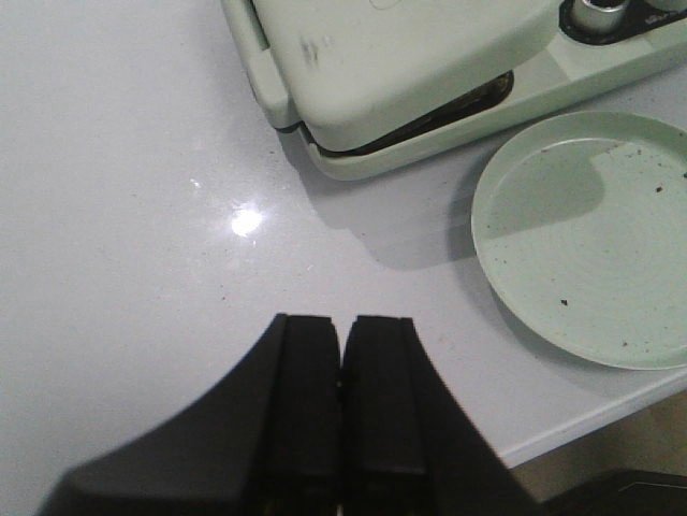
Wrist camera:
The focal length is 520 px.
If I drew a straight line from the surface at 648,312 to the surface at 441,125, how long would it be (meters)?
~0.177 meters
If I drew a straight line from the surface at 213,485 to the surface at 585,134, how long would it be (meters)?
~0.394 meters
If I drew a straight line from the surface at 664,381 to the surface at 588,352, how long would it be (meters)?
~0.047 meters
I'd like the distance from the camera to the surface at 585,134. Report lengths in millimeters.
~390 millimeters
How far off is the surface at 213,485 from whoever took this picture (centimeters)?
~6.2 centimeters
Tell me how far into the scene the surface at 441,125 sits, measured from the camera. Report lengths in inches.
~13.8 inches
